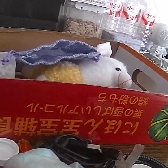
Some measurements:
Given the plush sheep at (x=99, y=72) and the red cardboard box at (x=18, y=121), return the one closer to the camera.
red cardboard box
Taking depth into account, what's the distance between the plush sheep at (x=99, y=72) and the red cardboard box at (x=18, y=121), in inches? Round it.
4
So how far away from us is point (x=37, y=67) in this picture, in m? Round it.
0.25
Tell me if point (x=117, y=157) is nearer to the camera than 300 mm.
Yes
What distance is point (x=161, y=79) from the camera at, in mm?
333
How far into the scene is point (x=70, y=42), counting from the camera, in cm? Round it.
25
